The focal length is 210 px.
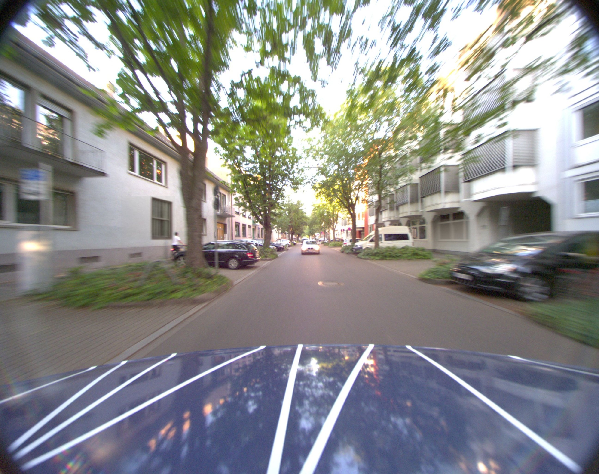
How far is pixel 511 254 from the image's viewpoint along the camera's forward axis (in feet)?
18.0

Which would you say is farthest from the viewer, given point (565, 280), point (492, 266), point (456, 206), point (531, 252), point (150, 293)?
point (456, 206)

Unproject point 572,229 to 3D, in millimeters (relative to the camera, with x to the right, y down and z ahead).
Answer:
(10906, -383, 8431)

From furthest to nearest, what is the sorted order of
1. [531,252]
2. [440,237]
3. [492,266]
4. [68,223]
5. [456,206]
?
[440,237] → [456,206] → [68,223] → [531,252] → [492,266]

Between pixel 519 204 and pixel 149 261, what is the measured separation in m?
22.1

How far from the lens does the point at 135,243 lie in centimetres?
1131

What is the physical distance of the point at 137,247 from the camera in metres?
11.5

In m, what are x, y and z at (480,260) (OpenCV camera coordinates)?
(5.03, 0.59, 5.88)

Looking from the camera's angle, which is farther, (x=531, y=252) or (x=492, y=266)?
(x=531, y=252)

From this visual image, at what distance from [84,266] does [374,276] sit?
1203 centimetres

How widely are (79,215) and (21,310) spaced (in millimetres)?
5644

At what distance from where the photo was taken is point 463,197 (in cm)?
1258

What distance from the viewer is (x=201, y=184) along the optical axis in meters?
5.96

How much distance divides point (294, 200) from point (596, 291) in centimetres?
3750

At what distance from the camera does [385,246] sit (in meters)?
17.1

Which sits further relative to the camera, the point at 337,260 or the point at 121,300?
the point at 337,260

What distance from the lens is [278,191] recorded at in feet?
57.6

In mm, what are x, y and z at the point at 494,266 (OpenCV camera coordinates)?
(4794, 665, 5208)

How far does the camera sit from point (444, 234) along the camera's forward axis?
16.7 m

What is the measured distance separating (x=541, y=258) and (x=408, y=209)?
15.8 m

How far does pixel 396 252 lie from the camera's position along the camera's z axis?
1384 centimetres

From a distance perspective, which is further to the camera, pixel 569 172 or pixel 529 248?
pixel 569 172

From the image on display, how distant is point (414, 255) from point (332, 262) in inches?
207
